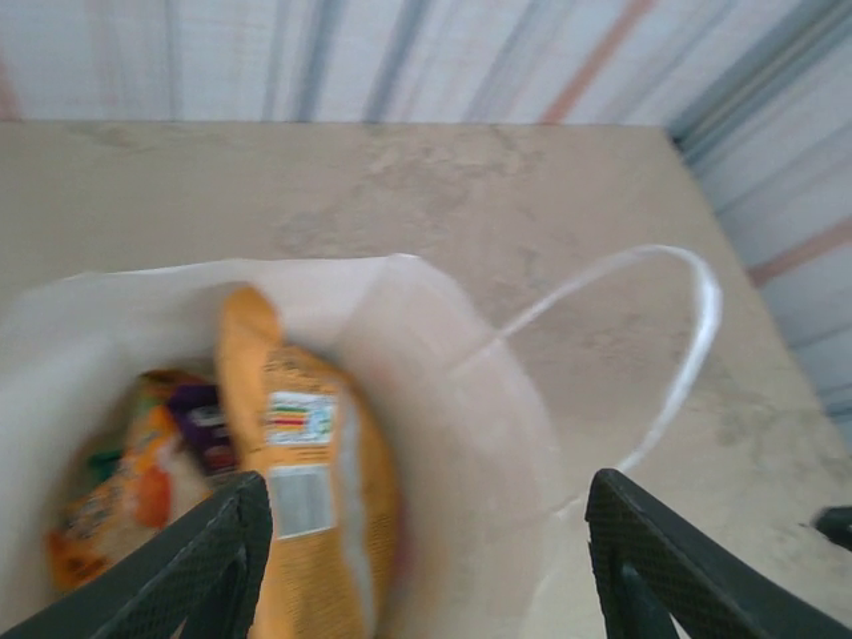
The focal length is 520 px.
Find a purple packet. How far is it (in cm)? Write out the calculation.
Position in the image: (193, 405)
Opposite edges: (188, 384), (213, 476)
Size in the image = √((213 − 188)² + (476 − 384)²) = 95 px
Physical size ≈ 5.0 cm
Depth = focal length × physical size / size in the image = 520 × 5.0 / 95 = 27.4 cm
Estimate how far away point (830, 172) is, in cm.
70.1
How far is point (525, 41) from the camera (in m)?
0.56
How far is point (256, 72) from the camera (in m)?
0.49
